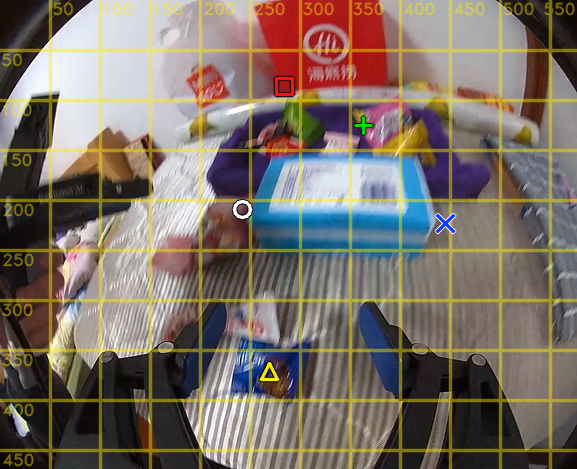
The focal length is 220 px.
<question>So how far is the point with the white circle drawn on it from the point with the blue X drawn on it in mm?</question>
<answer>222</answer>
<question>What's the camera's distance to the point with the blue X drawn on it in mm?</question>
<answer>205</answer>
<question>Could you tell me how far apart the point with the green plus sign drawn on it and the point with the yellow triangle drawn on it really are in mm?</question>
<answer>351</answer>
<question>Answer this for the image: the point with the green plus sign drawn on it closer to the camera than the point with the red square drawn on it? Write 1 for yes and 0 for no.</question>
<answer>1</answer>
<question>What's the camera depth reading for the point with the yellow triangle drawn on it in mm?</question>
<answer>154</answer>
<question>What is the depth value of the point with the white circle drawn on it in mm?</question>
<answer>216</answer>
